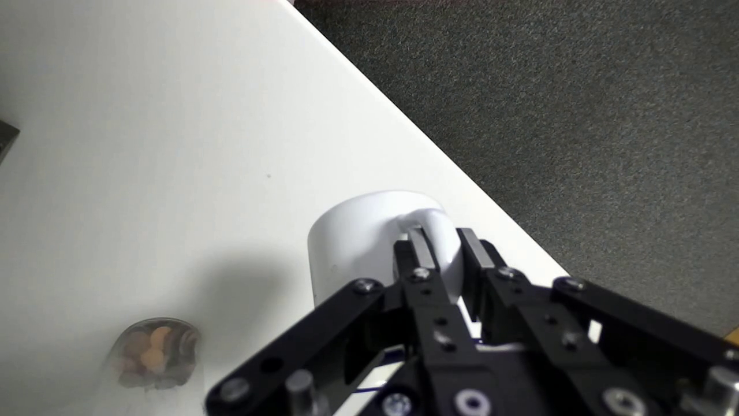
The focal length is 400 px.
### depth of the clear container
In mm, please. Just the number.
321

